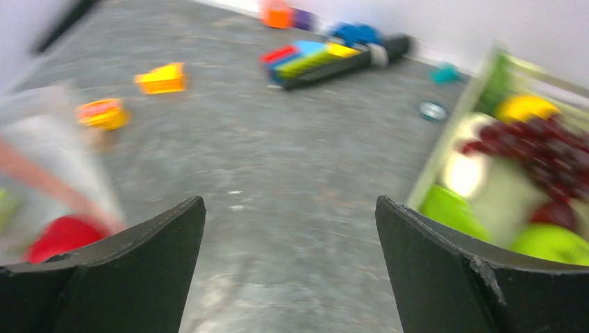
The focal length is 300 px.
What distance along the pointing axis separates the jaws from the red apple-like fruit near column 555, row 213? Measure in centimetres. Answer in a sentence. The forward distance from the fingertips along the gripper's pointing direction to the red apple-like fruit near column 555, row 213 is 9.8 centimetres.
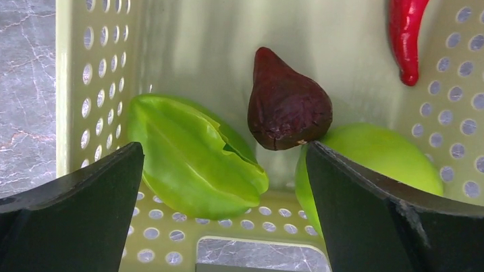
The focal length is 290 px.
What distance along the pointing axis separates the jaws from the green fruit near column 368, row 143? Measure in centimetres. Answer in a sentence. The forward distance from the fingertips along the gripper's pointing direction to the green fruit near column 368, row 143 is 0.6 centimetres.
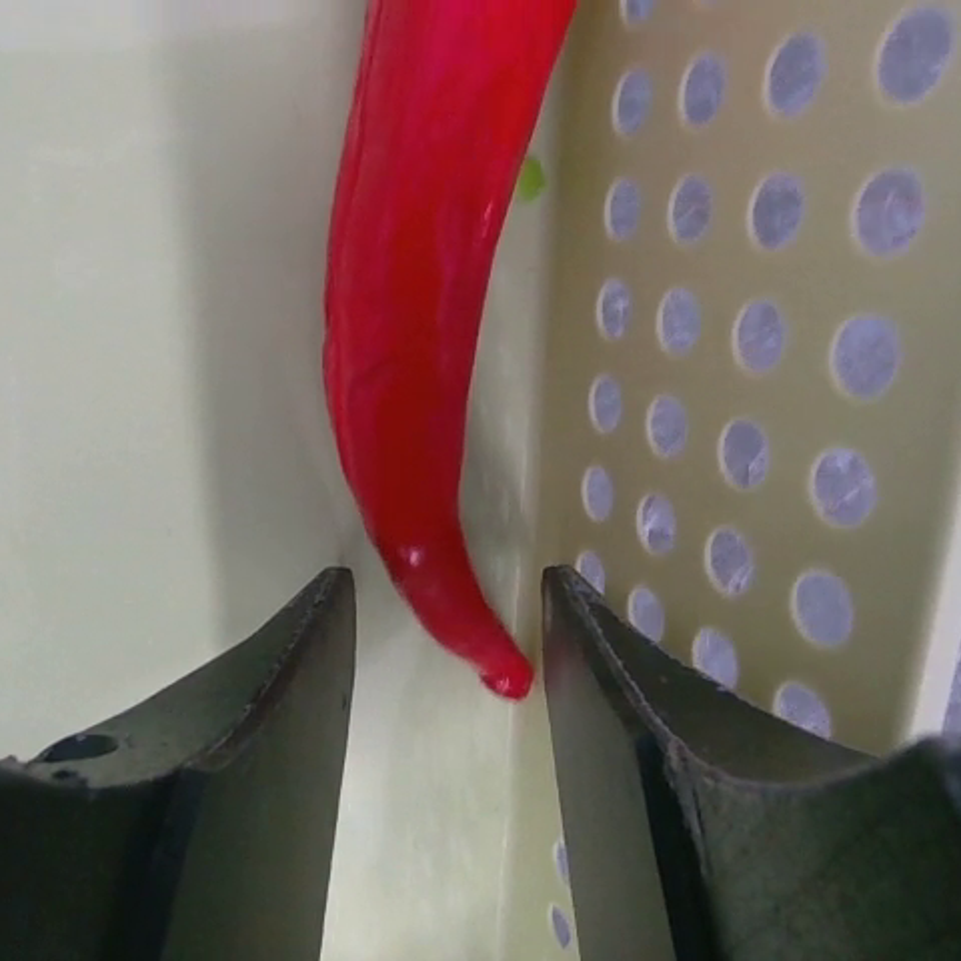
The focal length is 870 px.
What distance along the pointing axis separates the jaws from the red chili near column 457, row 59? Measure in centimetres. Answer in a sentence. The forward distance from the fingertips along the gripper's pointing direction to the red chili near column 457, row 59 is 2.2 centimetres.
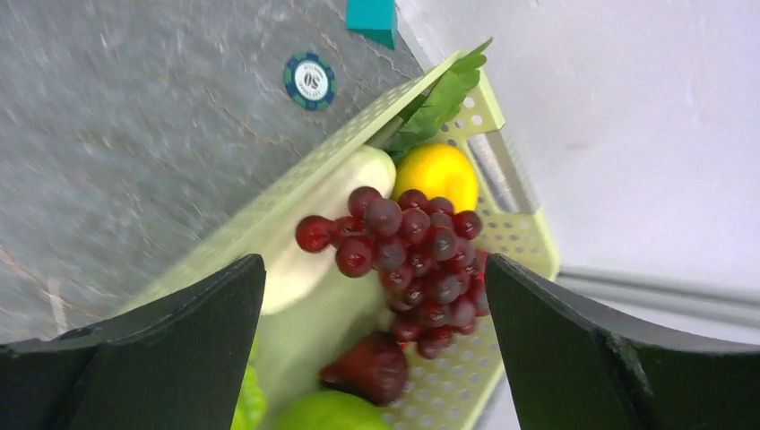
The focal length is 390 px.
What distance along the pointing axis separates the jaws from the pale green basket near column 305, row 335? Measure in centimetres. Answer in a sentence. The forward distance from the fingertips along the gripper's pointing direction to the pale green basket near column 305, row 335 is 2.8 centimetres.
